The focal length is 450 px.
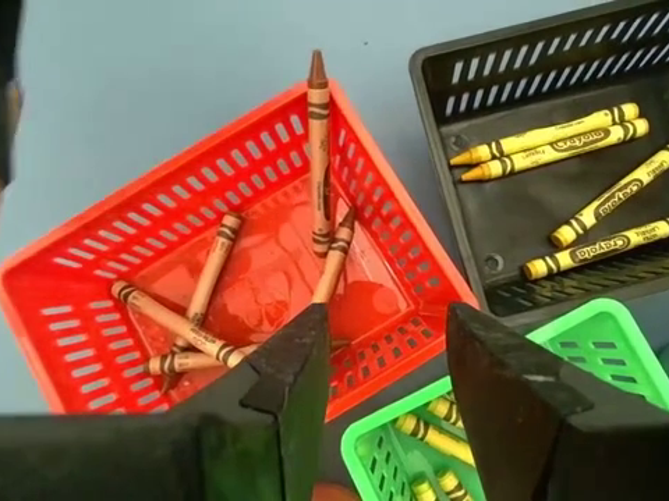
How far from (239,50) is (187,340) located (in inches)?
5.96

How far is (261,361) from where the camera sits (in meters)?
0.07

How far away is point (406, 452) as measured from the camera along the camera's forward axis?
0.20m

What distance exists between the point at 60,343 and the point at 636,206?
26.0 cm

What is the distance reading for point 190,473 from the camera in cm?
3.5

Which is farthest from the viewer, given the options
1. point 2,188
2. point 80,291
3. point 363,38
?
point 363,38

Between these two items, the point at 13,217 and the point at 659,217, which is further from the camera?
the point at 13,217

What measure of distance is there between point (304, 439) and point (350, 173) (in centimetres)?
14.3

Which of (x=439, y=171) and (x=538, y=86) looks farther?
(x=538, y=86)

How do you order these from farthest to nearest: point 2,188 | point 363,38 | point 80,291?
1. point 363,38
2. point 80,291
3. point 2,188

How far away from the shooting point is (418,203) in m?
0.22

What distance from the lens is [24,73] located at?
248mm

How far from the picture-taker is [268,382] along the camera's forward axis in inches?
2.59

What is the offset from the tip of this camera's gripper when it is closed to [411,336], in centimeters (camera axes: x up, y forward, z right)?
(-1.6, 7.2, 1.8)

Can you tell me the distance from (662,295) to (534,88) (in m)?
0.12

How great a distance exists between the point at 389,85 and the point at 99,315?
0.584 feet

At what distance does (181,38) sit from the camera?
0.798ft

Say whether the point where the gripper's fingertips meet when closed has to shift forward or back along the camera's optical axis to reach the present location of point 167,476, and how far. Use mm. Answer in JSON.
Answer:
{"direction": "back", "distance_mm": 73}

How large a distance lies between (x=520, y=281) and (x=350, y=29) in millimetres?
155

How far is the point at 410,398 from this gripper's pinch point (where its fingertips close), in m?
0.06

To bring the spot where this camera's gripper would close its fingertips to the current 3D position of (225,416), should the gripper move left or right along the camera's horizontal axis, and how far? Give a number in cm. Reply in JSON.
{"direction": "left", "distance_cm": 2.7}

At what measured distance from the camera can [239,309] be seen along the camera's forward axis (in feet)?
0.72

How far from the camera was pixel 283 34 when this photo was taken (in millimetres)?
239

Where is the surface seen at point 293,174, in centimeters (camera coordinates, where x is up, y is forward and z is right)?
(3.7, 21.9, -2.0)

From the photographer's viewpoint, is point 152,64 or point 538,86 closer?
point 538,86

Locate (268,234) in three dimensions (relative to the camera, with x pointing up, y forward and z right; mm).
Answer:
(8, 224, -32)

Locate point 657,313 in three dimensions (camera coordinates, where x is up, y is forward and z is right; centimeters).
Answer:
(-3.0, 20.7, 15.1)
